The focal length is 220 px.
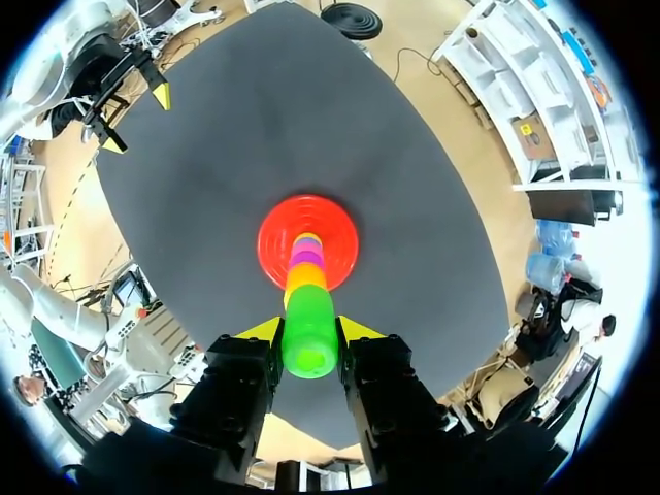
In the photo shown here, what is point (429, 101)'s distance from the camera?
103.6 cm

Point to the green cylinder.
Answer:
(310, 329)

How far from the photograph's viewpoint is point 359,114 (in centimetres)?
34.9

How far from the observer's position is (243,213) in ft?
1.210

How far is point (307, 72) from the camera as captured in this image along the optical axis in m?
0.333

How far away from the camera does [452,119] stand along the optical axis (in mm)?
1048

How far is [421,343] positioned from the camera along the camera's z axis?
1.343 ft

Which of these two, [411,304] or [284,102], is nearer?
[284,102]

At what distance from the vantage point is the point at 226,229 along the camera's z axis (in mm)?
371

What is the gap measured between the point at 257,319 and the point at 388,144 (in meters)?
0.412

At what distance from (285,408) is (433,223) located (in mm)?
553

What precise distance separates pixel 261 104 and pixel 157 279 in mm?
423

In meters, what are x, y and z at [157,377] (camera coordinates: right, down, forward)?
(-0.420, 0.360, 0.368)

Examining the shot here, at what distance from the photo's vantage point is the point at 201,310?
0.391 m

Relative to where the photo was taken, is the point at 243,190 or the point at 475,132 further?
the point at 475,132

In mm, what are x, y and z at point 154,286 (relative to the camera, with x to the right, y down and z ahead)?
(-366, 102, 381)

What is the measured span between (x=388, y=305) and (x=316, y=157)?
0.307 m
